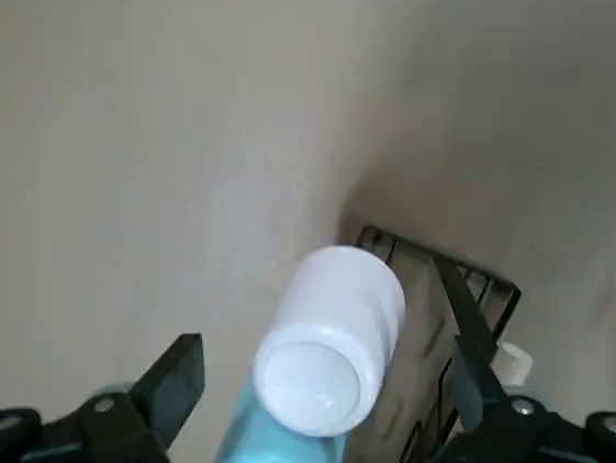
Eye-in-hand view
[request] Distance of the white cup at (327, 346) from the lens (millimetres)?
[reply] 170 mm.
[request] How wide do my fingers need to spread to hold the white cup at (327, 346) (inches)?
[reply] 2.1 in.
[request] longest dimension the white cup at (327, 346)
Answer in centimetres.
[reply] 8.6 cm.
